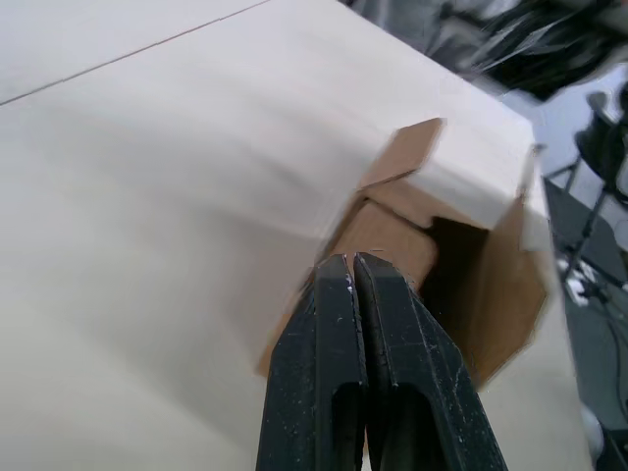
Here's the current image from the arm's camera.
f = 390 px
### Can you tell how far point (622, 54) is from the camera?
5.9 in.

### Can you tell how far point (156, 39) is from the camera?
12.1 in.

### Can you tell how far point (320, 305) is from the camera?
2.7 in.

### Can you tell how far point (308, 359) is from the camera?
2.5 in.

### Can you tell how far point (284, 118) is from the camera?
12.3 in.

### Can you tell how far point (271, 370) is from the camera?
2.5 in.

